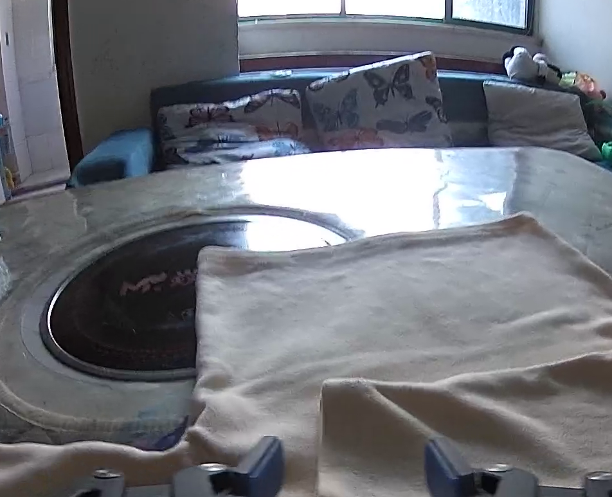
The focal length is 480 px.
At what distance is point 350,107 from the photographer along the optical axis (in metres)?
2.01

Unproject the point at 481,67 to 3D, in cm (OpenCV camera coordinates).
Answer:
(101.6, -113.6, 262.5)

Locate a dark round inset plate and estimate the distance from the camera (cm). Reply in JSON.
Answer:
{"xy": [126, 303], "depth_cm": 32.3}

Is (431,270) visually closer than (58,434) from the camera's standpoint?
No

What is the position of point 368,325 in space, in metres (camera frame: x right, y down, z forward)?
(0.035, 0.044, 0.267)

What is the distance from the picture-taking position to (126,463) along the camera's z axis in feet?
0.55

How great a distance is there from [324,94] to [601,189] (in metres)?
1.60

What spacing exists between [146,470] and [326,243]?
0.824ft

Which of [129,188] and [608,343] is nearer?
[608,343]

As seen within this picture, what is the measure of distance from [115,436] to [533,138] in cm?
232.2

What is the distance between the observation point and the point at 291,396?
21.4 centimetres

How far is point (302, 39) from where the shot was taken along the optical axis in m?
2.65

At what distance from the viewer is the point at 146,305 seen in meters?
0.32

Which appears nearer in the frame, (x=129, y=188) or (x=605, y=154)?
(x=129, y=188)

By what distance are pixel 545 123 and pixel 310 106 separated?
116.0 cm

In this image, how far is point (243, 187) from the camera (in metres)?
0.55

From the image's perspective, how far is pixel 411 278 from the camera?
1.029ft

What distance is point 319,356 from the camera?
24.1 centimetres
